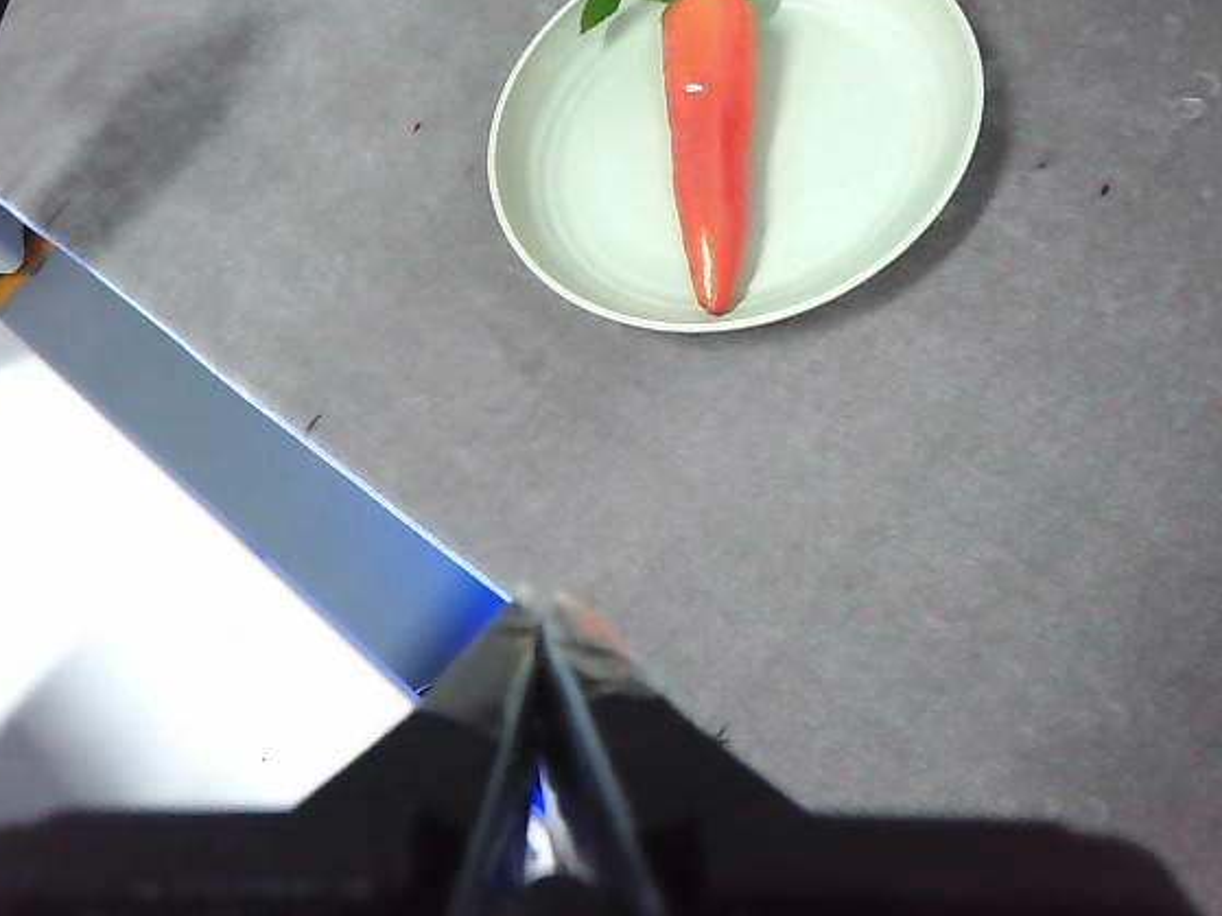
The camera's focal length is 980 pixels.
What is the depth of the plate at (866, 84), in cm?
37.7
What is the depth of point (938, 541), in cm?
33.8
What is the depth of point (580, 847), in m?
0.098
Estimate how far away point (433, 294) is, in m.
0.440
